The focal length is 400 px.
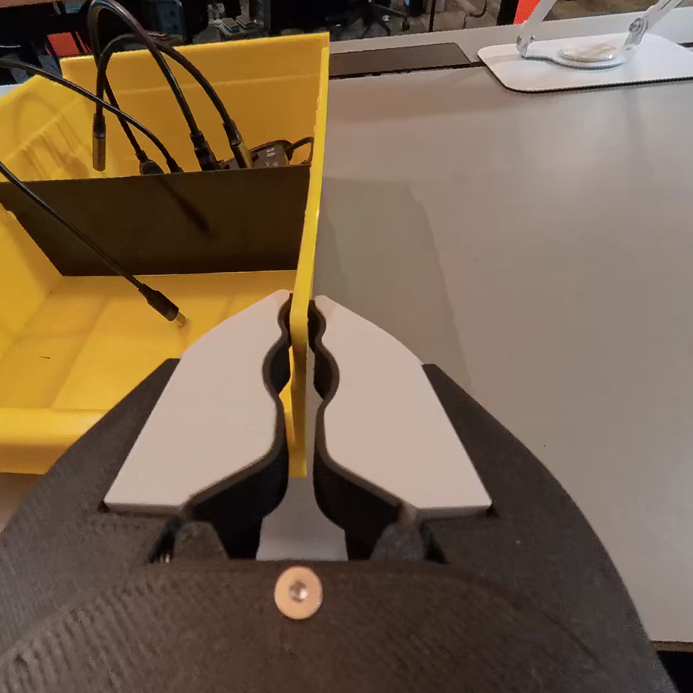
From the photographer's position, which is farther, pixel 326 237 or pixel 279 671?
pixel 326 237

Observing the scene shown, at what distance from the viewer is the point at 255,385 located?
0.09m

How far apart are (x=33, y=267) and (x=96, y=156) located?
0.09 metres

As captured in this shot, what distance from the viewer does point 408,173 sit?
35.0cm

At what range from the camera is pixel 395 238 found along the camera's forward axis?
11.55 inches

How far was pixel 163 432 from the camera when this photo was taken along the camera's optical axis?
0.245ft

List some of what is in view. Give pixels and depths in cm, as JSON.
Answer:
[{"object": "dark hub", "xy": [273, 153], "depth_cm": 27.7}, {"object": "black divider", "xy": [165, 223], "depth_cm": 23.2}, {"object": "grey table", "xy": [549, 310], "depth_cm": 24.7}]

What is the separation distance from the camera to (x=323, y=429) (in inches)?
3.09

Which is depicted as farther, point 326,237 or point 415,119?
point 415,119

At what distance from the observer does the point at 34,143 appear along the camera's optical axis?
0.784 feet

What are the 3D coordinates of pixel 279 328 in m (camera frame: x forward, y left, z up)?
(0.106, 0.019, 0.005)

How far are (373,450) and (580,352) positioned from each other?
0.636ft

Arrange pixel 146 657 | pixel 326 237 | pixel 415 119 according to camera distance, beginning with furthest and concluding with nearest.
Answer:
pixel 415 119, pixel 326 237, pixel 146 657

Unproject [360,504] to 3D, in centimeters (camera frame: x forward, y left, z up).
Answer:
(7.2, -0.2, -2.7)

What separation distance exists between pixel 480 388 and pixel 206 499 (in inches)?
6.88

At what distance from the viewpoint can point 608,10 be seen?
3114 millimetres

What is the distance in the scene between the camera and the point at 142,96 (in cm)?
29.2

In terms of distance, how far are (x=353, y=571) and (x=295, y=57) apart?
33.0cm
